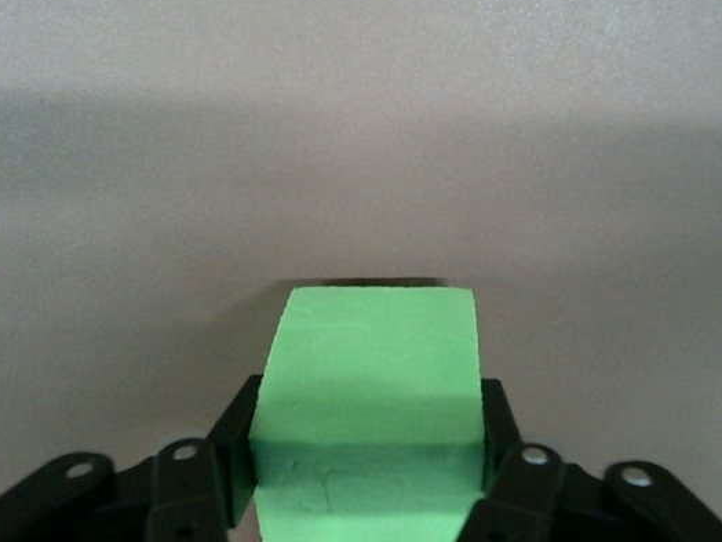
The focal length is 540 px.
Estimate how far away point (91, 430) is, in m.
0.190
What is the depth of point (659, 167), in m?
0.186
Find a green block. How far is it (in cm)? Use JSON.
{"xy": [368, 428], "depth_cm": 12.8}
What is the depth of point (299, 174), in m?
0.174
